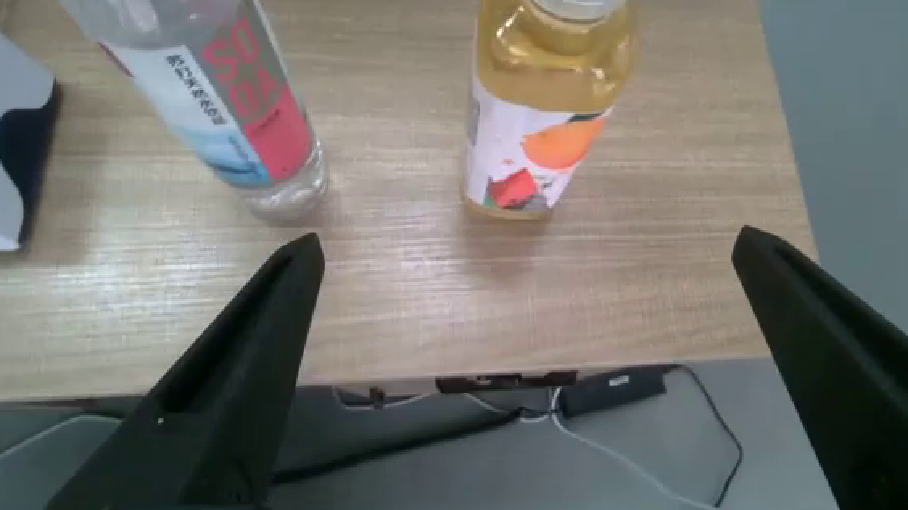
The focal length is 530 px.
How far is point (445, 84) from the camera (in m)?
0.34
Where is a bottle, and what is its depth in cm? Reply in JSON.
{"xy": [184, 36], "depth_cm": 16.6}
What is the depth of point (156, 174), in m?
0.30
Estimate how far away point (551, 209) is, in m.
0.33
